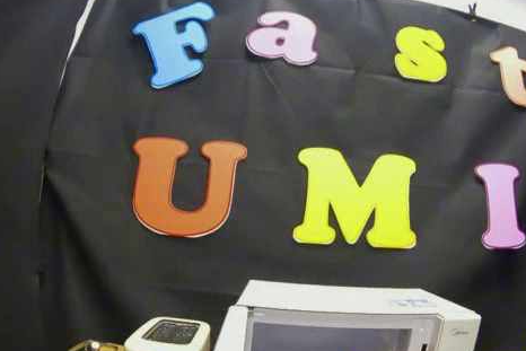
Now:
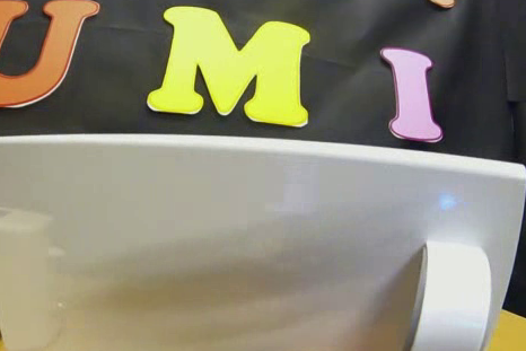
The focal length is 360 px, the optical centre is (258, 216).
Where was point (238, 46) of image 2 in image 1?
[359, 182]
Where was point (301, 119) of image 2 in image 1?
[411, 241]
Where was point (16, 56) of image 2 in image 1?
[186, 193]
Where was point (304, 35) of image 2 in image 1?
[410, 165]
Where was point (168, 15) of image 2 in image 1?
[302, 157]
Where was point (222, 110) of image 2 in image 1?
[350, 239]
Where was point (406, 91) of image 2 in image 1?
[496, 205]
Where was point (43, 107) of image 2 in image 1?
[213, 238]
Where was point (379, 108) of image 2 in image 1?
[474, 224]
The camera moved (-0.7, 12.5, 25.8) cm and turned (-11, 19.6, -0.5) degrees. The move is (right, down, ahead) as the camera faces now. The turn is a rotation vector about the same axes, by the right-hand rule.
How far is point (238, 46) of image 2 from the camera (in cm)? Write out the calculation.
In image 1: (359, 182)
Lens distortion: too large to triangulate
Estimated depth ≈ 71.1 cm
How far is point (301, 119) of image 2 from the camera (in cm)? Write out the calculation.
In image 1: (411, 241)
Lens distortion: too large to triangulate
Estimated depth ≈ 76.3 cm
